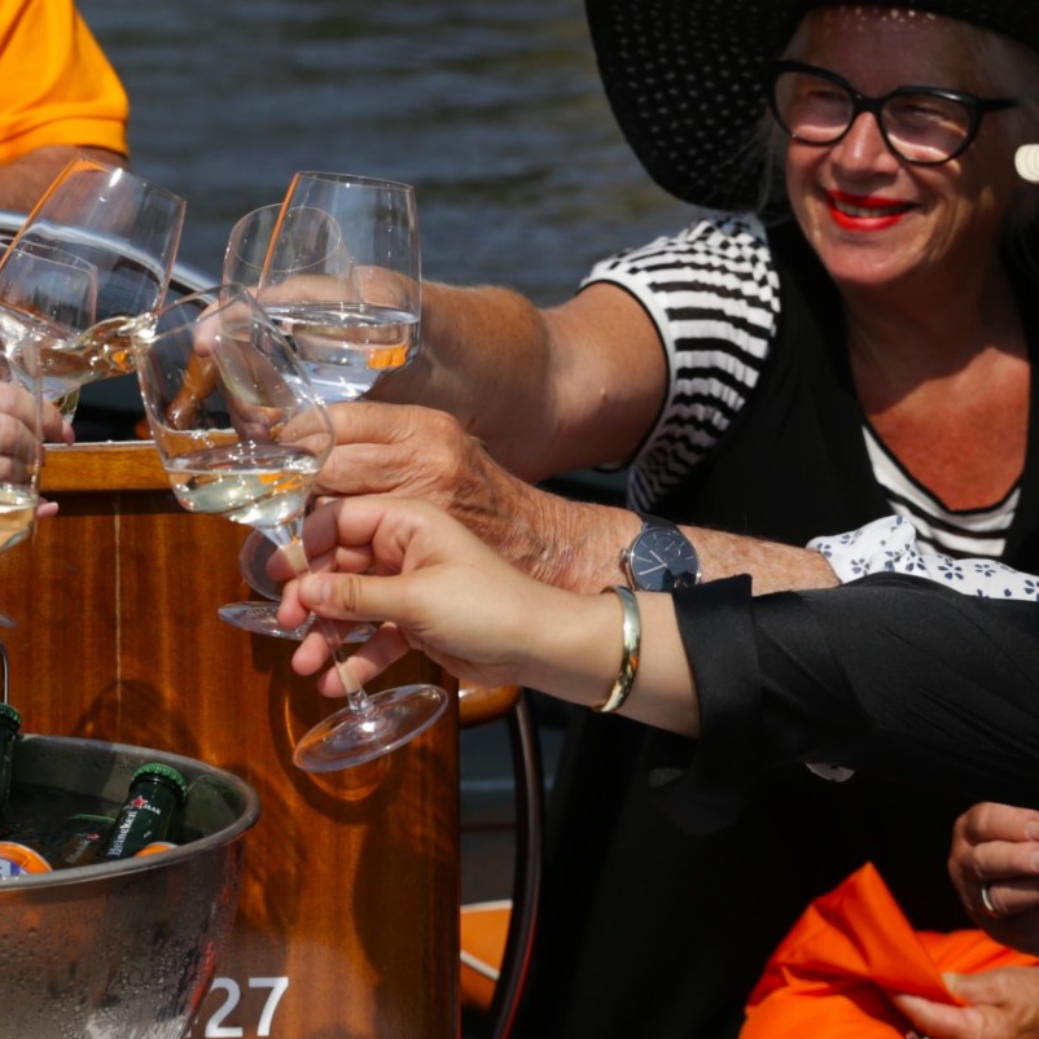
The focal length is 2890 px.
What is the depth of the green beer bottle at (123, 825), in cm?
160.2
